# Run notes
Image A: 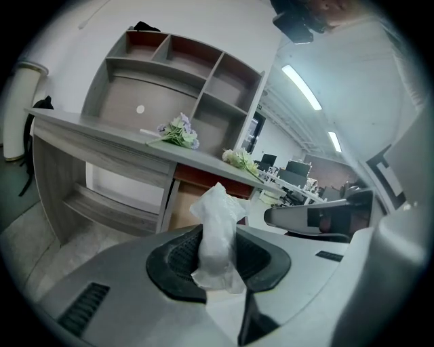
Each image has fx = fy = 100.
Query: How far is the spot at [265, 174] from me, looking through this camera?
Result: ~2.63 m
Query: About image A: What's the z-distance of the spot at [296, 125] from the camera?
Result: ~2.85 m
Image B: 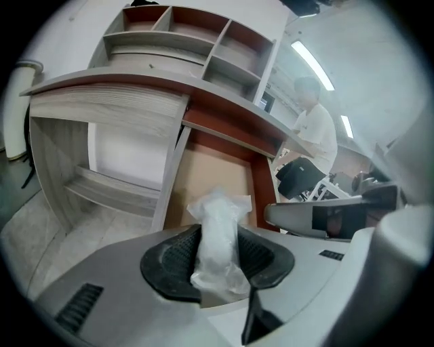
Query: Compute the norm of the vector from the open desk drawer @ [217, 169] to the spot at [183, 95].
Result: ~0.15 m
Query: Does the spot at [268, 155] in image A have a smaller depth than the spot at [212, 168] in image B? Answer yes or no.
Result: no
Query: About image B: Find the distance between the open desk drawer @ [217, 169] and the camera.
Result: ~0.21 m
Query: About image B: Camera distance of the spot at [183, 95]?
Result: ~0.12 m
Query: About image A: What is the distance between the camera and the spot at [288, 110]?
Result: ~2.26 m
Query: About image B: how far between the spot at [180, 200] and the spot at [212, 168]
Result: ~0.09 m
